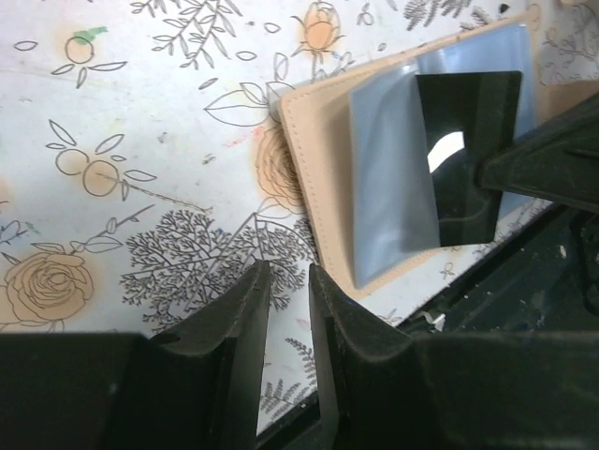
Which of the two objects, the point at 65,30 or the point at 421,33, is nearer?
the point at 65,30

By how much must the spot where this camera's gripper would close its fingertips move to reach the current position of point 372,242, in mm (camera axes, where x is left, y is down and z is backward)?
(-39, -11, -22)

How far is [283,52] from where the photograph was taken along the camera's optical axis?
147 millimetres

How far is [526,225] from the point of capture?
0.24 meters

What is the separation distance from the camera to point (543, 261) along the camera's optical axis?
25.3cm

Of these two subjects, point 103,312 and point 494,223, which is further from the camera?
point 494,223

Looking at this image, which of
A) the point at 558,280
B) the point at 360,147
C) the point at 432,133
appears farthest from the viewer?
the point at 558,280

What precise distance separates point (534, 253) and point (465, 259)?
0.07 meters

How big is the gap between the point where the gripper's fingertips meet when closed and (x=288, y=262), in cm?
1.8

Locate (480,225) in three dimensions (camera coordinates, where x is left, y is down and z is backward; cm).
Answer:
(-9.8, -0.1, -19.0)

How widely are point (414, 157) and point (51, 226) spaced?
15.1 cm

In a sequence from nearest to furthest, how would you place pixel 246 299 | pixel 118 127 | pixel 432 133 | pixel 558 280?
pixel 246 299 → pixel 118 127 → pixel 432 133 → pixel 558 280

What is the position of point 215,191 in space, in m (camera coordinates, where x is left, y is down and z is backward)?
(0.031, -0.015, -0.147)

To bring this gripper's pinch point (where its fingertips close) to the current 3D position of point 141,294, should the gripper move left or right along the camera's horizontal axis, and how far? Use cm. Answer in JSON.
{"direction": "left", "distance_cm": 5.7}

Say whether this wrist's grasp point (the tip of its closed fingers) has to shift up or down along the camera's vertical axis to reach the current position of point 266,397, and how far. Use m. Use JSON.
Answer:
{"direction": "down", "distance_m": 0.064}

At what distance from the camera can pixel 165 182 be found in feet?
0.46

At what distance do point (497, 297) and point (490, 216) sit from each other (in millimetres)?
82

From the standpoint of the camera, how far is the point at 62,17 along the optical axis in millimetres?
116

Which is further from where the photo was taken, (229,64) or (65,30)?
(229,64)

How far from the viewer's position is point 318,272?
0.13 meters

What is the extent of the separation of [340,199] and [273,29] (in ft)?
0.24

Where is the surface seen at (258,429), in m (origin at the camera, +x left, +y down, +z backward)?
(0.017, 0.100, -0.180)

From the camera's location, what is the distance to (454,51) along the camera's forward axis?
171 millimetres

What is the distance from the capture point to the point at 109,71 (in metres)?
0.12

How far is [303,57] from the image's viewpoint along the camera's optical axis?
0.15 m

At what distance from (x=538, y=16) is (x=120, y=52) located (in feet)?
0.71

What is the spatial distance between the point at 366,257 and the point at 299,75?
8.6cm
